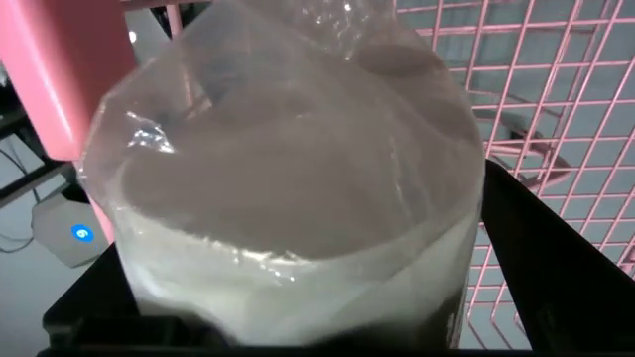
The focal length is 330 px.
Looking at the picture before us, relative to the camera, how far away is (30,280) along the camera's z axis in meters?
1.042

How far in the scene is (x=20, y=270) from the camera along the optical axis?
3.356 ft

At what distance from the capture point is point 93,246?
2.375 feet
